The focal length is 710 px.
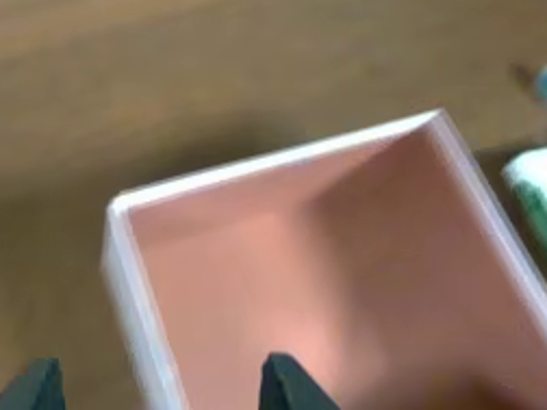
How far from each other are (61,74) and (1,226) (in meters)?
0.12

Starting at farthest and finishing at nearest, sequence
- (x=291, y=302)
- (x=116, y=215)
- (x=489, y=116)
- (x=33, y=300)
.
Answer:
(x=489, y=116)
(x=291, y=302)
(x=33, y=300)
(x=116, y=215)

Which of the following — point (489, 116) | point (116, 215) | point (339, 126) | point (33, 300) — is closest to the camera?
point (116, 215)

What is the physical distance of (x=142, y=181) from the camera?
0.45 metres

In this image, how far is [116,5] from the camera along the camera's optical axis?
503 millimetres

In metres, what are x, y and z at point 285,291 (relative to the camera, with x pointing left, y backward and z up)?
(-0.006, -0.442, -0.052)

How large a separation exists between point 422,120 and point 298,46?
154 mm

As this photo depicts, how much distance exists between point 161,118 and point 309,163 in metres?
0.13

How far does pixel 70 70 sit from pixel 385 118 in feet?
0.74

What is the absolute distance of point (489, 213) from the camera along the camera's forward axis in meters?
0.40

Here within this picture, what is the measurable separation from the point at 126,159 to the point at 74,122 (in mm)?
44

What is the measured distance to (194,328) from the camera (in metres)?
0.42

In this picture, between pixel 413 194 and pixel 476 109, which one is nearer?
pixel 413 194

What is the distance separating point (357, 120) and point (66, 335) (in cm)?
24.8

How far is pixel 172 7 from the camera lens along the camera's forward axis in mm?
514

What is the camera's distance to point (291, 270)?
1.474 ft

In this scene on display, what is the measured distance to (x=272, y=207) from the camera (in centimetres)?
45.0

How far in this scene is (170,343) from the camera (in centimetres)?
41.3

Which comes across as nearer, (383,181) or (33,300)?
(33,300)

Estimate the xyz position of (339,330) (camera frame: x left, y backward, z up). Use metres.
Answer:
(-0.038, -0.441, -0.075)

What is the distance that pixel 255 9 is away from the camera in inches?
20.86

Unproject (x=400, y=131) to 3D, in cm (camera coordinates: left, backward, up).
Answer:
(-6.9, -40.4, 4.2)

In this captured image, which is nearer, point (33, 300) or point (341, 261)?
point (33, 300)
